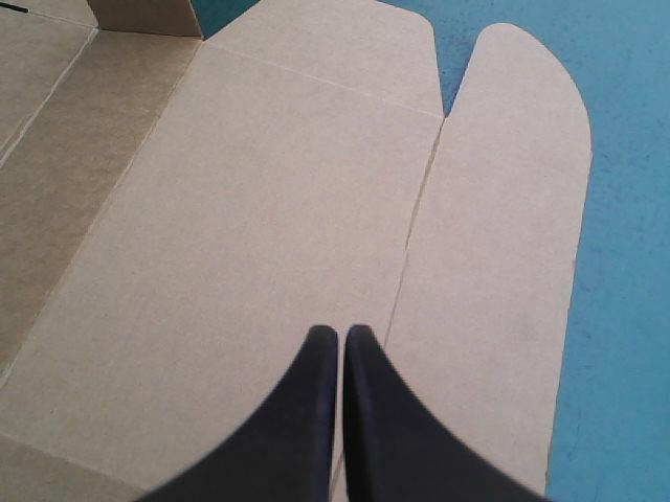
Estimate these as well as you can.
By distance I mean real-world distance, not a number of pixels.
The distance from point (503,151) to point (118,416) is two hundred eighty-five millimetres.
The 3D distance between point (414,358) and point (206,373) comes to one hundred fifteen millimetres.
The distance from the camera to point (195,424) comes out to two hundred seventy-three millimetres.
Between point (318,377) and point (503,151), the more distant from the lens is point (503,151).
